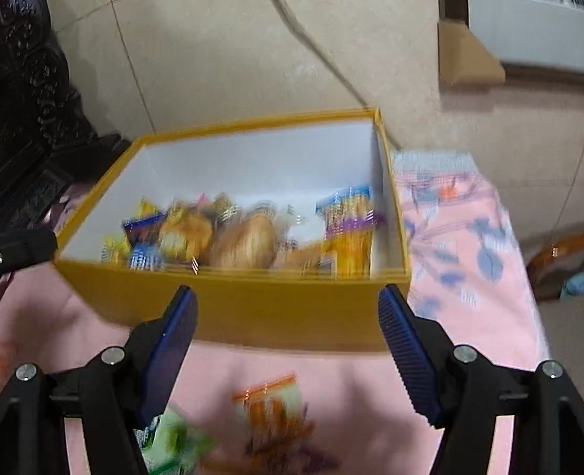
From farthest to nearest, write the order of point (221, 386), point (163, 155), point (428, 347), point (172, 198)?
point (172, 198) → point (163, 155) → point (221, 386) → point (428, 347)

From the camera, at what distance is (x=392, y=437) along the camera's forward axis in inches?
8.36

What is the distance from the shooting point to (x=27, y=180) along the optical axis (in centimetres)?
43.0

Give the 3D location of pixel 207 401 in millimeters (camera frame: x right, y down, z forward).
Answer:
(-75, 150, 259)

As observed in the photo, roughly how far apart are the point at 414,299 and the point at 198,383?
221mm

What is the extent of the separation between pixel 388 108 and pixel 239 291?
365 mm

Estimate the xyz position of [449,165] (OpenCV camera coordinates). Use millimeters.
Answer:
(236, -102, 434)

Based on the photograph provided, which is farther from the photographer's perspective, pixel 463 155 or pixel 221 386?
pixel 463 155

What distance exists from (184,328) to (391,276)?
126mm

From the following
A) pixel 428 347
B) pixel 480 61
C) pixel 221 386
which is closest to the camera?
pixel 428 347

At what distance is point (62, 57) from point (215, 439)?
53.7 cm

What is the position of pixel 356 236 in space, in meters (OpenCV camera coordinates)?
(0.066, -0.001, 0.326)

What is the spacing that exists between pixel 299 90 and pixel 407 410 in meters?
0.42

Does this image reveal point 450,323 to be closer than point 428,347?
No

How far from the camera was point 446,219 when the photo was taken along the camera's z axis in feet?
1.19

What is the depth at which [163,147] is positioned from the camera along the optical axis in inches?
16.17

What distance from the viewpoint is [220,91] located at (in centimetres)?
45.2

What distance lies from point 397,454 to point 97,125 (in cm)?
67.6

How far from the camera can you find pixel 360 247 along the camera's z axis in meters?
0.31

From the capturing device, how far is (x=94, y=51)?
0.41 m

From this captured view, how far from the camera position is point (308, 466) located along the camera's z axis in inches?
8.20

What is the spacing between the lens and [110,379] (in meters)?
0.06

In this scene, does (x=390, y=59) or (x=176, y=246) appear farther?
(x=390, y=59)
